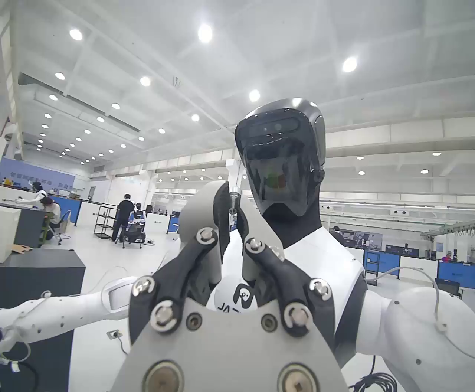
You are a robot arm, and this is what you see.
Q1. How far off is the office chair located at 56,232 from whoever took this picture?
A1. 378.1 centimeters.

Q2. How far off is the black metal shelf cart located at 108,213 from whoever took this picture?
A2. 587.3 centimeters.

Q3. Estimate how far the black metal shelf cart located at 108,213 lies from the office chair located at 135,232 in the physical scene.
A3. 150.0 centimeters.

